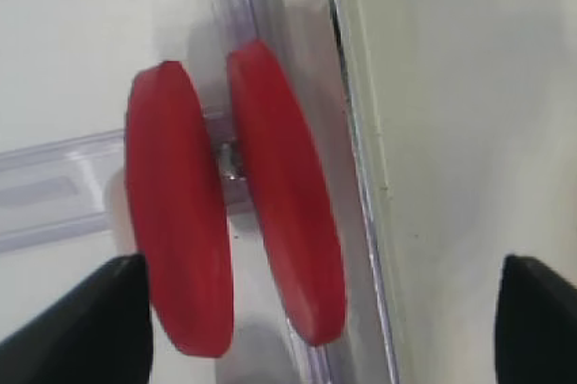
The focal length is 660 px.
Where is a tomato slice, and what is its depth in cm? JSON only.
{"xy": [173, 178], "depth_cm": 15.0}
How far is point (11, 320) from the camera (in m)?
0.240
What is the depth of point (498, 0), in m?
0.216
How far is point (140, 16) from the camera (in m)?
0.211
